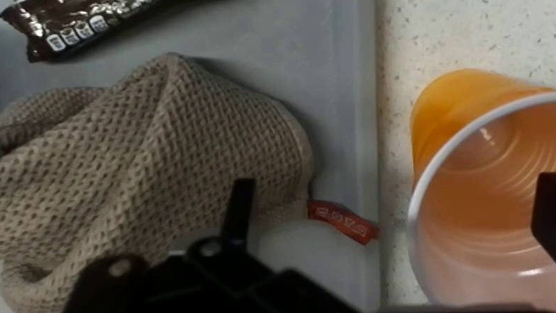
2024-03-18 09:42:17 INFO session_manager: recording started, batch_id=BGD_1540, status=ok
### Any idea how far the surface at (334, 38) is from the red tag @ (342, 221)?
9.9 cm

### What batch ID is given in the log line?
The batch ID is BGD_1540.

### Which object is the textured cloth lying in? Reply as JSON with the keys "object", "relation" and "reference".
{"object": "cloth", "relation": "in", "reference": "grey tray"}

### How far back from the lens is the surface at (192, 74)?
23.3 cm

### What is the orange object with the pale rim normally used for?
Holding drinks

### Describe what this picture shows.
A gripper is held over a grey tray with a brown textured cloth and a dark wrapper in it, while an orange cup lies on a speckled surface to the right.

